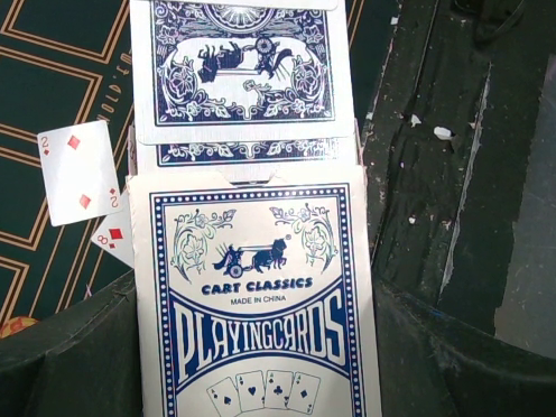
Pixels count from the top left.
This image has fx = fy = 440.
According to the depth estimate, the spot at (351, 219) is 4.8 inches from the camera.
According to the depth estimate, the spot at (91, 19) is 16.4 inches from the camera.
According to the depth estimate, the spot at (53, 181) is 15.1 inches from the camera.
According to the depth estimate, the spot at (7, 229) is 14.7 inches from the camera.
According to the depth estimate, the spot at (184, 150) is 4.8 inches from the camera.
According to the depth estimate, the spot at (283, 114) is 5.0 inches from the camera.
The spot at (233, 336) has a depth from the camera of 4.0 inches.
